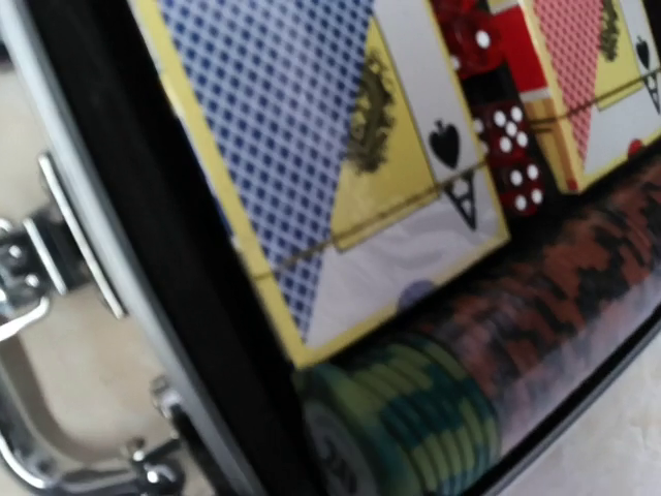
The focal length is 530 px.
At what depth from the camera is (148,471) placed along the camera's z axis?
9.0 centimetres

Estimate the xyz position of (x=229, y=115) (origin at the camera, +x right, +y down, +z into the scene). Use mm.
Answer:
(-17, -24, 94)

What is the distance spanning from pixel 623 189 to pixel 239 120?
0.119 m

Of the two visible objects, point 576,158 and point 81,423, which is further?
point 576,158

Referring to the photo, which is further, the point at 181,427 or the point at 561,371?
the point at 561,371

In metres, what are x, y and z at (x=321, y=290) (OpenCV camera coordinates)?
(-0.001, 0.009, 0.105)

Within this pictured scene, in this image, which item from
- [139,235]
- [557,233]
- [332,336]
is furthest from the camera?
[557,233]

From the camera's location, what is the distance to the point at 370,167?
10.8 centimetres

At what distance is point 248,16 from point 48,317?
7.4 centimetres

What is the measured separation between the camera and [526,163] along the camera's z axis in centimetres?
13.6

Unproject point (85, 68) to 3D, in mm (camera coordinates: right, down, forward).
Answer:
(-38, -29, 77)

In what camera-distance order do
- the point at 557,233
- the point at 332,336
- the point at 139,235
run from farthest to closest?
1. the point at 557,233
2. the point at 332,336
3. the point at 139,235

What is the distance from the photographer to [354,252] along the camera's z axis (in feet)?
0.355

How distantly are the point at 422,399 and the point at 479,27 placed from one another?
0.304 feet

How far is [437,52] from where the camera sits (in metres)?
0.115

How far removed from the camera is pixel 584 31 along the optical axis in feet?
0.457

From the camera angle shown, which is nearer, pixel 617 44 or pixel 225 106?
pixel 225 106

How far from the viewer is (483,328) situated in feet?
0.370

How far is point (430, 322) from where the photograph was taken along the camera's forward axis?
116 mm

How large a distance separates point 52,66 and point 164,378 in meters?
0.056

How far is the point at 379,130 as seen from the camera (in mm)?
109

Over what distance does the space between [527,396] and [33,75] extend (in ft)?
0.369

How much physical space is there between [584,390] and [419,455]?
0.070 meters
